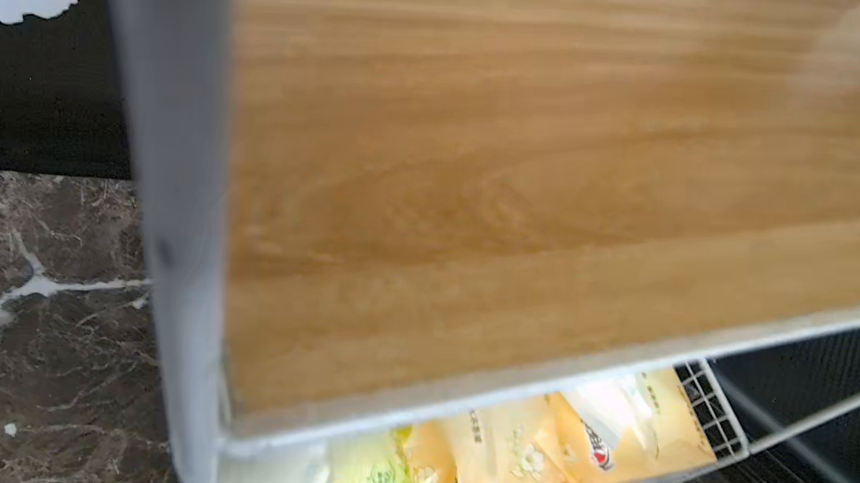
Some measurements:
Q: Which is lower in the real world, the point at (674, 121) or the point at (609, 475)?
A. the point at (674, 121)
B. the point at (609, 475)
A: B
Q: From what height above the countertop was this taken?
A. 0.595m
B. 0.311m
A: B
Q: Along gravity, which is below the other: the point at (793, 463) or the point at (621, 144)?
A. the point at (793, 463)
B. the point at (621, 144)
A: A
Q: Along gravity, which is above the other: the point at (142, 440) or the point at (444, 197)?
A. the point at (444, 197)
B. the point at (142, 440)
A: A
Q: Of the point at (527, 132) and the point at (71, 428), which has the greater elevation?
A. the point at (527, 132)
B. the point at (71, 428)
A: A
